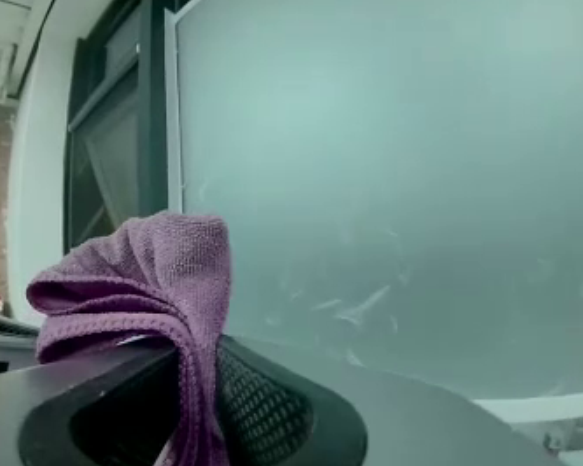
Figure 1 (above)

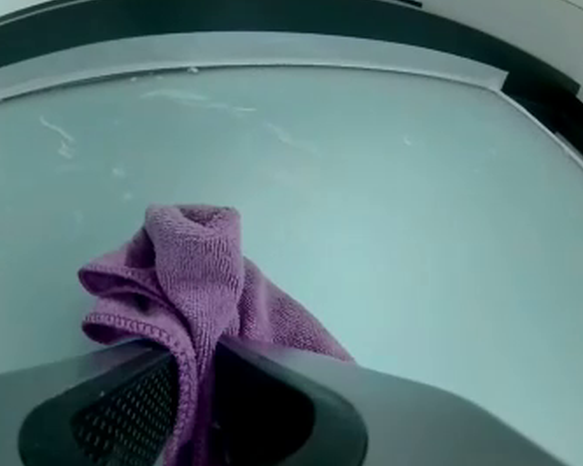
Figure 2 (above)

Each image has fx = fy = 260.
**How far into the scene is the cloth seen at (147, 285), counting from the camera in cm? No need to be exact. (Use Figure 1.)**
10 cm

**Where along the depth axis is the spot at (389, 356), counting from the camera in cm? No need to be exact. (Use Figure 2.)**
14 cm

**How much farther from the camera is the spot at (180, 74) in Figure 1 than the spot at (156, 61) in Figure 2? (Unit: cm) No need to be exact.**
44 cm

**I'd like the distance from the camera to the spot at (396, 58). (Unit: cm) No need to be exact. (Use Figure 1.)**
47 cm

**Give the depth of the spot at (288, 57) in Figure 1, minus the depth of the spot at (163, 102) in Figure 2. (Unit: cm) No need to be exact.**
32 cm

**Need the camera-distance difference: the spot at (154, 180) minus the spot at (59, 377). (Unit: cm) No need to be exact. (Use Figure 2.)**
12 cm

